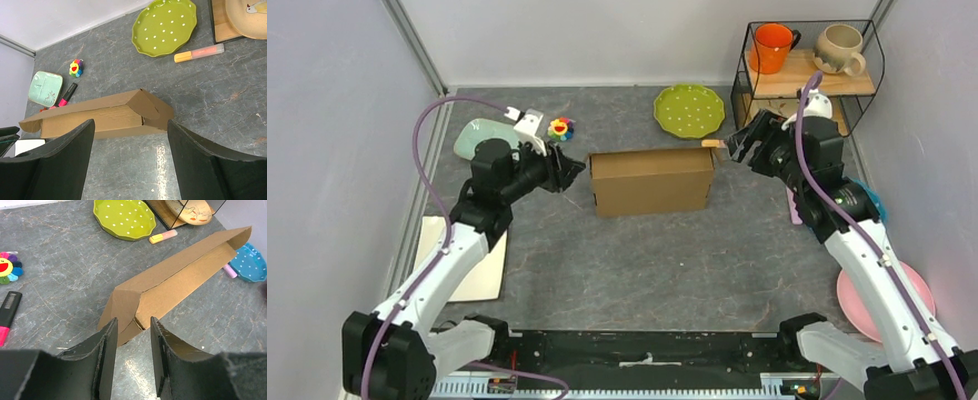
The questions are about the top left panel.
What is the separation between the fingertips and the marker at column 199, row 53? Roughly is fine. 33 centimeters
